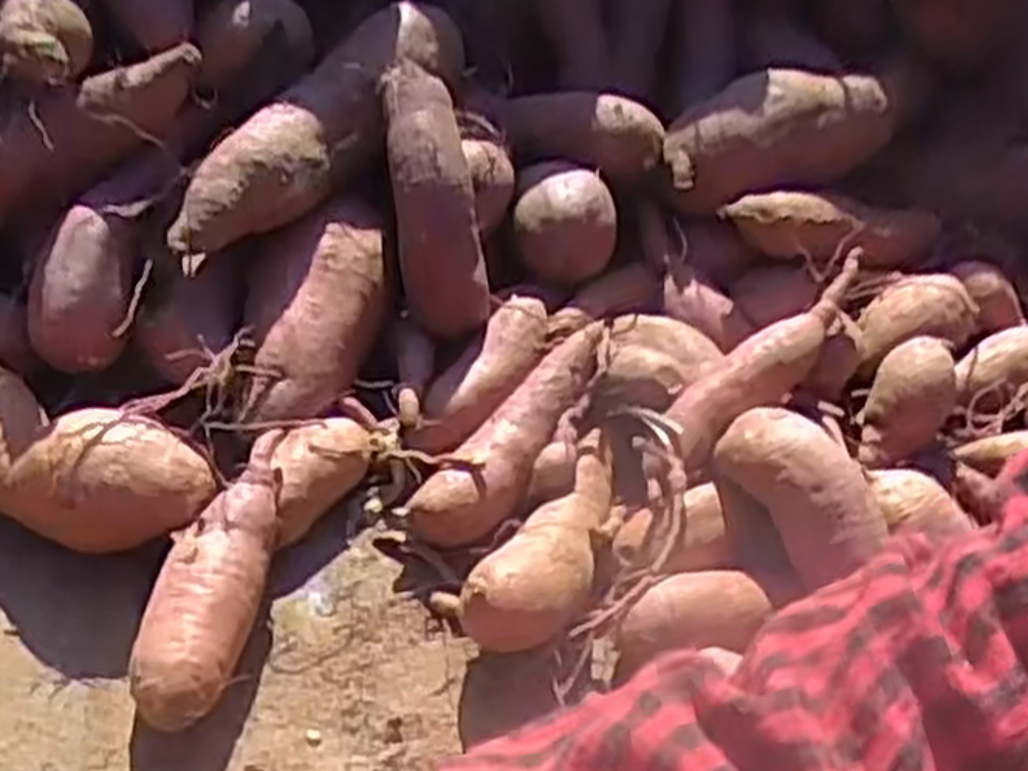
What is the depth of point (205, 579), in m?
0.466
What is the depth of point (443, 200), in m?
0.557
